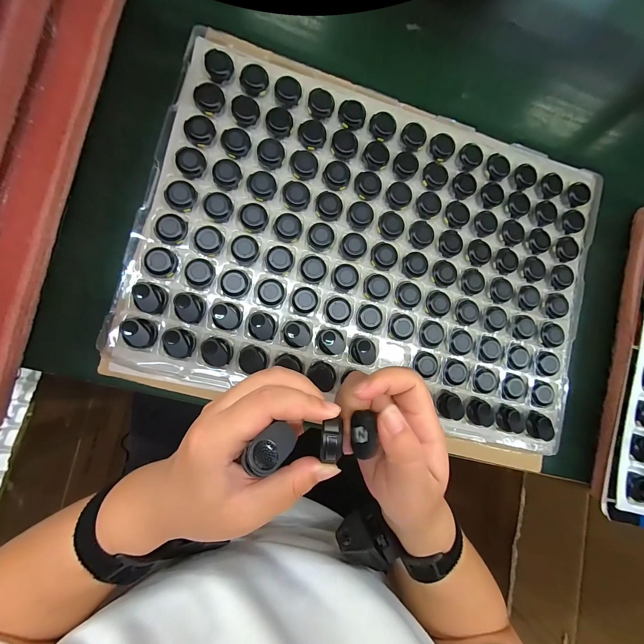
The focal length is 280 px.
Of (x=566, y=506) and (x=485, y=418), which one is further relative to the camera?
(x=566, y=506)

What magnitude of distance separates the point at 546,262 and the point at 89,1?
0.55m

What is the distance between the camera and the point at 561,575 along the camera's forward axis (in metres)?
0.67

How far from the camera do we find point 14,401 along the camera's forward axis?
1.915 feet

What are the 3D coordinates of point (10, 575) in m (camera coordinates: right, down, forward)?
(-0.215, 0.175, 0.192)

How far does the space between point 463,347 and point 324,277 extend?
17.7 centimetres

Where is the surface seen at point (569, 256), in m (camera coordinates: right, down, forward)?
(0.308, -0.081, 0.345)

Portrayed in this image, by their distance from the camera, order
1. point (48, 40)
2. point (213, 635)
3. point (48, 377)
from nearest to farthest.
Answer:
point (213, 635), point (48, 40), point (48, 377)

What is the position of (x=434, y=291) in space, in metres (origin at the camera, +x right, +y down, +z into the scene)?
(0.130, -0.035, 0.322)

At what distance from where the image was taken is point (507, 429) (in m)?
0.32

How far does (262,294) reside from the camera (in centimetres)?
29.0

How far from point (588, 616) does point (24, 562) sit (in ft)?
3.40

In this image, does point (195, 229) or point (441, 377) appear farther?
point (441, 377)

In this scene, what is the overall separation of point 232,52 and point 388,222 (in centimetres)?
24.3

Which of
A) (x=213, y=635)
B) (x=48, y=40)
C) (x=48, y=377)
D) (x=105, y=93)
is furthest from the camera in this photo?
(x=48, y=377)

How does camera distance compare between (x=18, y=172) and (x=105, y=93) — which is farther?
(x=105, y=93)

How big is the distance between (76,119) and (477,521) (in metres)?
0.76

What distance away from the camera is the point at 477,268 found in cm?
33.1

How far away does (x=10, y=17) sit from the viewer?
18.9 cm

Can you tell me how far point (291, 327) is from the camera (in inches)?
11.24

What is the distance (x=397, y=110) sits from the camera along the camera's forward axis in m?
0.32

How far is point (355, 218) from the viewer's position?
30.7 centimetres

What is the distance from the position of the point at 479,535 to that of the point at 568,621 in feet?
1.62
